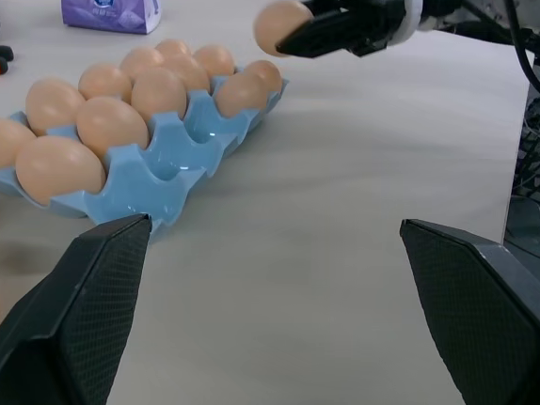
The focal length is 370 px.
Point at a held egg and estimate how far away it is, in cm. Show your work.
Pixel: (279, 26)
Opposite edges: (262, 49), (295, 0)
Apparent size = √((295 - 262)² + (49 - 0)²) = 59 px
Actual size ≈ 4.1 cm
Depth = focal length × actual size / apparent size = 370 × 4.1 / 59 = 25.7 cm
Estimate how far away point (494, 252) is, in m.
0.071
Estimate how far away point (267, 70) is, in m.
0.311
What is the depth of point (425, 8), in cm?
27.0
